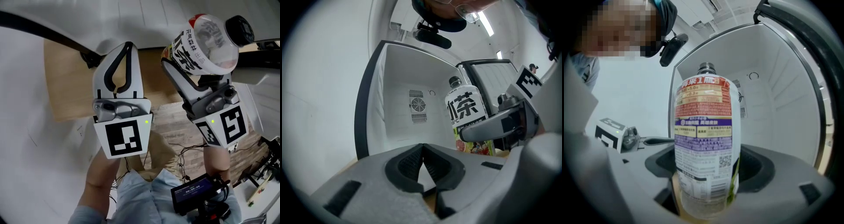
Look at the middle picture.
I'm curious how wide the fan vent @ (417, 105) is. Approx. 8.1 cm
